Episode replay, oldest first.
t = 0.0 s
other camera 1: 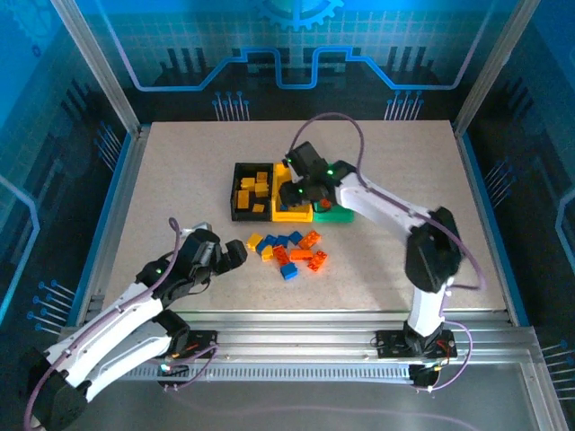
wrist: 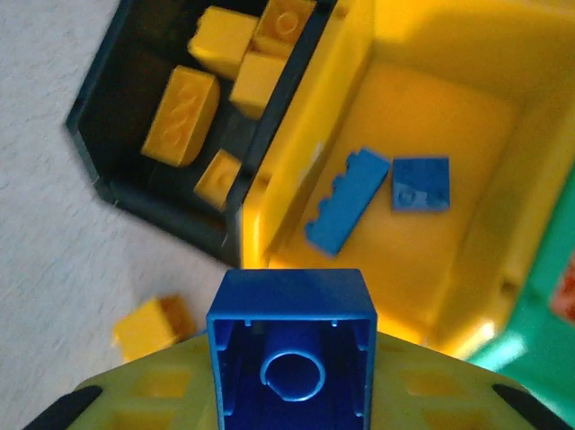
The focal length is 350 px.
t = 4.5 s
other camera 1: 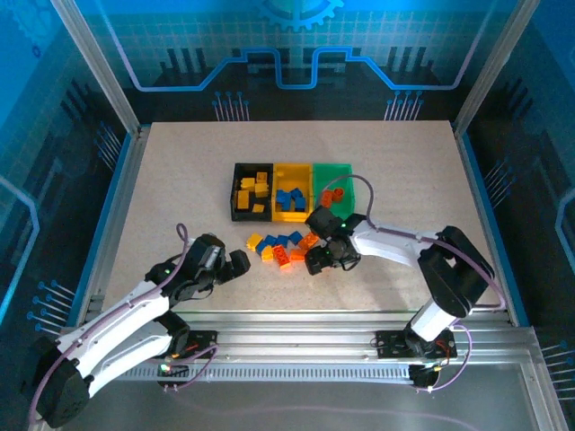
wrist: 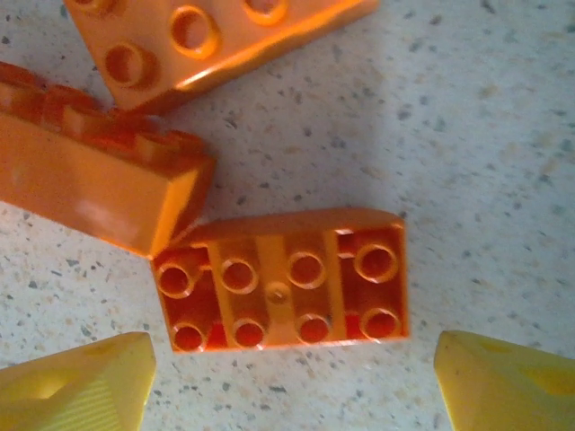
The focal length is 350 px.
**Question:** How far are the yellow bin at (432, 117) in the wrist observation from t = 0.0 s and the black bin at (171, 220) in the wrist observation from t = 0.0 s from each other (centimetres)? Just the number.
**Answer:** 17.9

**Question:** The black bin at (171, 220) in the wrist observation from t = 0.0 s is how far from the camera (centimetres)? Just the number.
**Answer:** 22.0

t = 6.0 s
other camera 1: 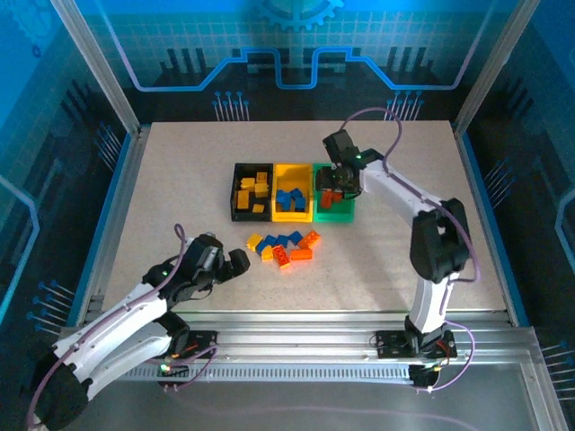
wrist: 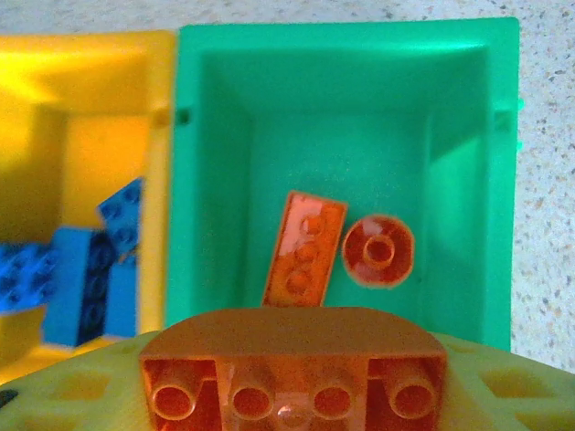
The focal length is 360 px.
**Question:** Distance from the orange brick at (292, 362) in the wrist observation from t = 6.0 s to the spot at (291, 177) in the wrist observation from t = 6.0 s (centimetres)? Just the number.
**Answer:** 14.6

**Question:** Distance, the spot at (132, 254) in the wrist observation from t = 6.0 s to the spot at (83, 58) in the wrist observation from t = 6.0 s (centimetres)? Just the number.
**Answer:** 9.7

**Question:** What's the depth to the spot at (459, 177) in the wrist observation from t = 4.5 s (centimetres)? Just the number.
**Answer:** 9.5

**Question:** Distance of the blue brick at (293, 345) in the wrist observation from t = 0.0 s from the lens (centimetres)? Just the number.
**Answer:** 7.3

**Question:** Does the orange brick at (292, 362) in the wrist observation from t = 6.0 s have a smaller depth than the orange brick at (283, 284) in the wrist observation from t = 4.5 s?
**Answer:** yes

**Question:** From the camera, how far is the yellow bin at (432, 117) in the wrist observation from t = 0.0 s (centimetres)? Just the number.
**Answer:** 22.5

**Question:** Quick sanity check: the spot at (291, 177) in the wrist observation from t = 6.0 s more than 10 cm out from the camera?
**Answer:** yes

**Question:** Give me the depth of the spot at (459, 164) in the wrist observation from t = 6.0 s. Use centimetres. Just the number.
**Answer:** 14.2

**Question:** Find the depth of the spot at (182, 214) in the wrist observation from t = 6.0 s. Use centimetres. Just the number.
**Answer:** 13.2

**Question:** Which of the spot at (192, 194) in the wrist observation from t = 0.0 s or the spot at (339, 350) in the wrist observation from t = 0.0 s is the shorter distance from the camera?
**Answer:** spot at (339, 350) in the wrist observation from t = 0.0 s

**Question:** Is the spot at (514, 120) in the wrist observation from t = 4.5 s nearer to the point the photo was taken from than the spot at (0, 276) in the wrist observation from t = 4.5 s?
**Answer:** yes

